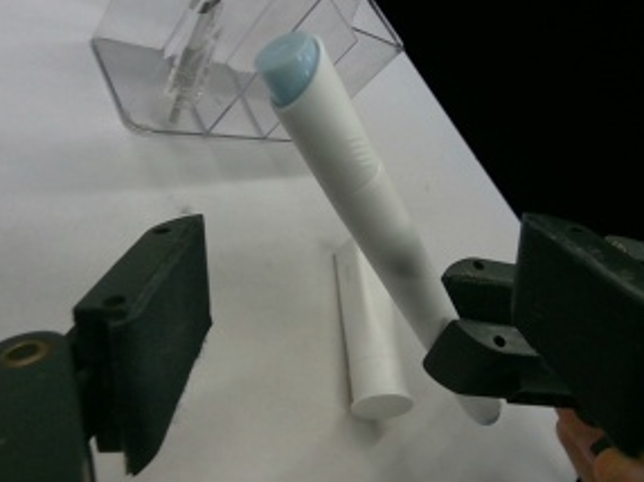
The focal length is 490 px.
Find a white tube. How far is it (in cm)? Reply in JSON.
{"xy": [316, 111], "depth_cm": 8.2}
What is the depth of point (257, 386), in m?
0.191
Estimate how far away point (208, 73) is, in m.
0.208
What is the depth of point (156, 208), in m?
0.207
